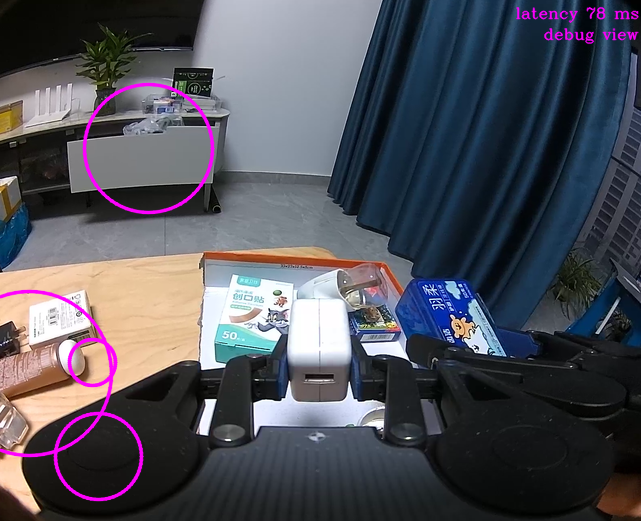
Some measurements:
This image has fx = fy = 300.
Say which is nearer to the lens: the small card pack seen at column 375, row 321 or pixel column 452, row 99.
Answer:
The small card pack seen at column 375, row 321
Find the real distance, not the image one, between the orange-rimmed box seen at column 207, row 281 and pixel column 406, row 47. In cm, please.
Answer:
~145 centimeters
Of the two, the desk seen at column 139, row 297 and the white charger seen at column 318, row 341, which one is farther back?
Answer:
The desk
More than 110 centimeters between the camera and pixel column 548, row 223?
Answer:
Nope
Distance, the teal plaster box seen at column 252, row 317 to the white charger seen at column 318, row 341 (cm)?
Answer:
~17 centimeters
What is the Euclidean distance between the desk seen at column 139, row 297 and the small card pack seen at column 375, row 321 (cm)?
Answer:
~28 centimeters
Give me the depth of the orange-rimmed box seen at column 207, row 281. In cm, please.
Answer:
~34 centimeters
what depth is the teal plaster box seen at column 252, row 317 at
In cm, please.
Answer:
~28 centimeters
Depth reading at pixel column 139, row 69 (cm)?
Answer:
~105 centimeters
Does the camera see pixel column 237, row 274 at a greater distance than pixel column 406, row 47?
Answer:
Nope
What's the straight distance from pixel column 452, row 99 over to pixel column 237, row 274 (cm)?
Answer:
~111 centimeters
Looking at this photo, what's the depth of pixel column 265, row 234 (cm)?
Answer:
~127 centimeters
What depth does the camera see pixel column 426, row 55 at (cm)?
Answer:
~104 centimeters
